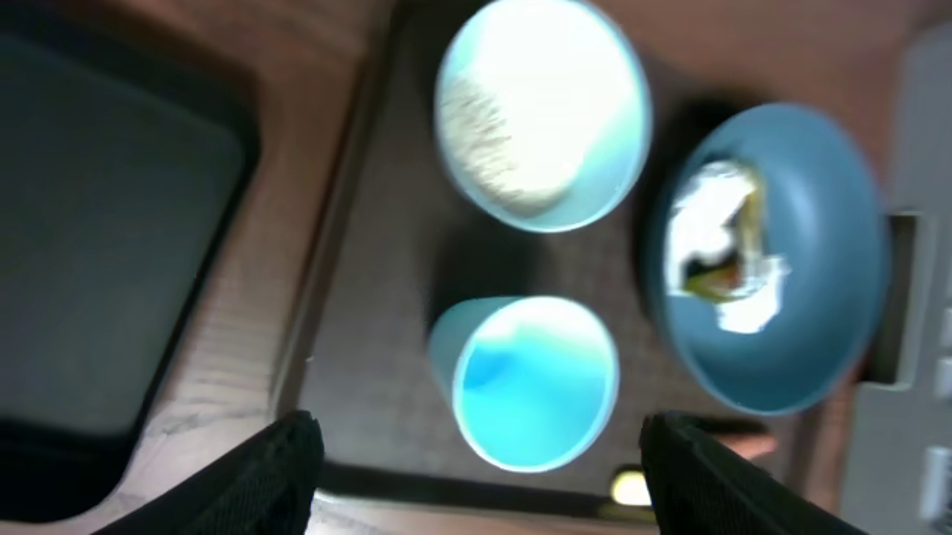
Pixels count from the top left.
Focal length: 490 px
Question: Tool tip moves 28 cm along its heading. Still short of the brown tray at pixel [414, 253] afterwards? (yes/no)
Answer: no

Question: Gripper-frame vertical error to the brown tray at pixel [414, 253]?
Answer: It's 4.0 cm down.

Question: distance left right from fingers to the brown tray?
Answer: 3.6 cm left, roughly.

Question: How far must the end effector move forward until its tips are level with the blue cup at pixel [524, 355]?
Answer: It's 15.9 cm.

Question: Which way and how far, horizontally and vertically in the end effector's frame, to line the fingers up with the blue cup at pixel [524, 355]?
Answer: You'd move 2.6 cm right and 9.7 cm down.

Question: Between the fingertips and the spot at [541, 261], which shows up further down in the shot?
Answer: The fingertips are further down in the shot.

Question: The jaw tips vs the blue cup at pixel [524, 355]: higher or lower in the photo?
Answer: In the photo, the jaw tips appear lower than the blue cup at pixel [524, 355].

